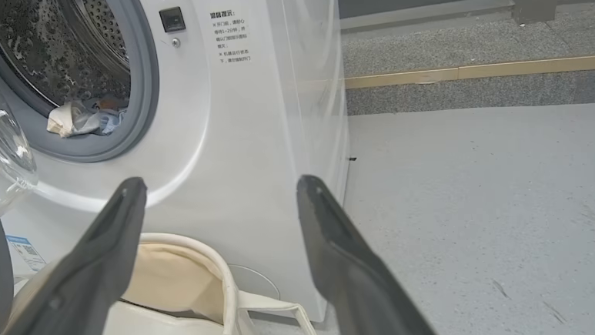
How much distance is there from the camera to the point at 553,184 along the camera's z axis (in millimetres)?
792

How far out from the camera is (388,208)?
2.604 feet

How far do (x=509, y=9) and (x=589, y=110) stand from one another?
0.37 m

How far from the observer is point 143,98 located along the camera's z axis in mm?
405

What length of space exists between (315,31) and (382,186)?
0.43 metres

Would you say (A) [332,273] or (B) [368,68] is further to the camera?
(B) [368,68]

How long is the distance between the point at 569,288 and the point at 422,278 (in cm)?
19.3

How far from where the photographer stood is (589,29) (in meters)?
1.02

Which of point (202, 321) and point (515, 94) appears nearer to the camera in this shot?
point (202, 321)

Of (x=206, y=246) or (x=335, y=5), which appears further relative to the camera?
(x=335, y=5)

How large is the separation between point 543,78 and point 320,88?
0.68 meters

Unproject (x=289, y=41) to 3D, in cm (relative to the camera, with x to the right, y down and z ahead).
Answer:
(-0.8, -12.6, 37.6)

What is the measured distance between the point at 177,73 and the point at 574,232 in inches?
26.69

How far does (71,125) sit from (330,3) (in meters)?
0.45

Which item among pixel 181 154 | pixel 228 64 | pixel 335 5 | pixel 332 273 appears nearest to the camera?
pixel 332 273

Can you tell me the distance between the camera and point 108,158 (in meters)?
0.48

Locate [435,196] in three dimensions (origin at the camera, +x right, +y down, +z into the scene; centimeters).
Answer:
(25.9, 5.4, 80.5)

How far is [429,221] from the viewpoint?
758 millimetres

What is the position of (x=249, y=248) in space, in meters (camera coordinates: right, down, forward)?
(-0.063, 0.105, 0.503)

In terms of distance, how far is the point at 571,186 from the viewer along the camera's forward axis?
78.4 cm

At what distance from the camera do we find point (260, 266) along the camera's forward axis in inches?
20.58

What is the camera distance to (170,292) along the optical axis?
0.53 metres

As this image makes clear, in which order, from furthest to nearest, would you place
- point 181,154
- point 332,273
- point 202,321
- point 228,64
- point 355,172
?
point 355,172 > point 202,321 > point 181,154 > point 228,64 > point 332,273
